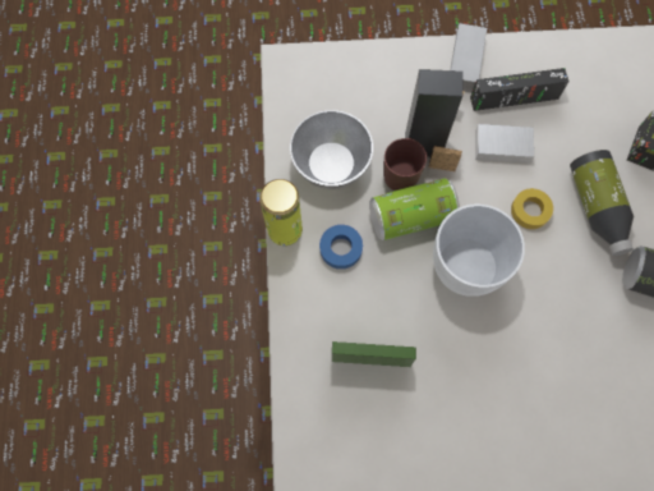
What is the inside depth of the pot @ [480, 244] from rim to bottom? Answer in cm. 9.6cm
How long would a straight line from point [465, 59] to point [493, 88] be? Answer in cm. 8.0cm
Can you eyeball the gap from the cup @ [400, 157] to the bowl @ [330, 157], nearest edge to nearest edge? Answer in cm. 1.7cm
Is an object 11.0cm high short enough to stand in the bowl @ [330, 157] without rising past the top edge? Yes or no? No
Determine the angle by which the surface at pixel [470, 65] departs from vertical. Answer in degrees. 90°
